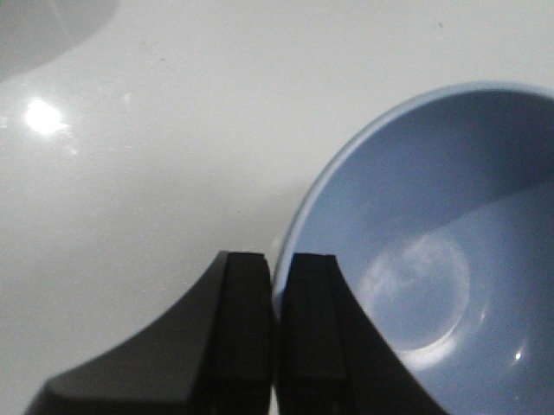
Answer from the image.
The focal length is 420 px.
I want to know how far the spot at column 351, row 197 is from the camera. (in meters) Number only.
0.15
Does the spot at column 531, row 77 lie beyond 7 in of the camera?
Yes.
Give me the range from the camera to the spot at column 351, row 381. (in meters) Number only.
0.07
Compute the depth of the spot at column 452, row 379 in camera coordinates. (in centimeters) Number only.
16
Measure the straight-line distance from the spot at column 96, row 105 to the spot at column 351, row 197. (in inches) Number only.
10
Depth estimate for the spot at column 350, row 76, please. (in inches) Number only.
14
